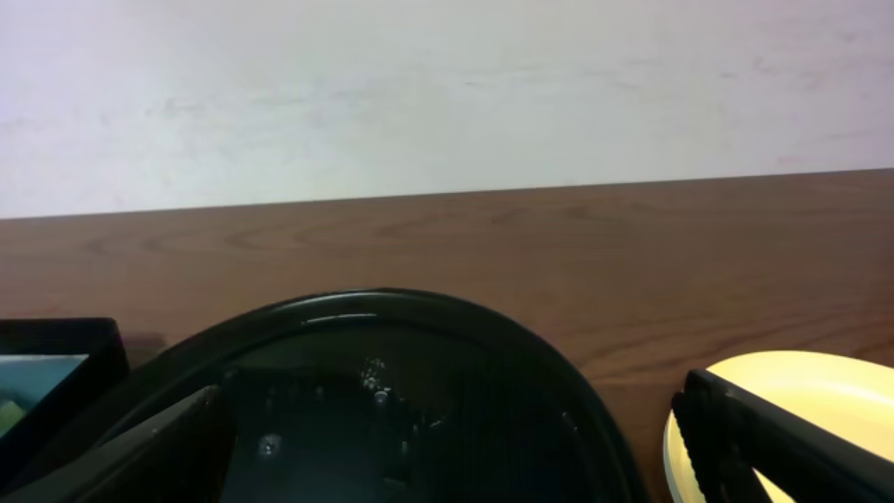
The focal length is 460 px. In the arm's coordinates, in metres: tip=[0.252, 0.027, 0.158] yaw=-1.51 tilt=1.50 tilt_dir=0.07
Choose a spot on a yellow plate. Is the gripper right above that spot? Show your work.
Yellow plate: at (830, 389)
Where the gripper would land: below the picture
Error right in the picture: about 0.220 m
Error up in the picture: about 0.132 m
Picture right, in the arm's axes = (cos(yaw), sin(yaw)) = (cos(-1.51), sin(-1.51)) = (0.061, -0.998)
Picture up, in the arm's axes = (-sin(yaw), cos(yaw)) = (0.998, 0.061)
Move = error right * picture right + error up * picture up = 0.220 * (0.061, -0.998) + 0.132 * (0.998, 0.061) = (0.145, -0.212) m
Goal = tip + move = (0.252, 0.027) + (0.145, -0.212) = (0.397, -0.185) m
Distance to move = sqrt(0.145^2 + (-0.212)^2) = 0.257 m
Lined up (within 0.02 m)? 0.257 >= 0.02, so no
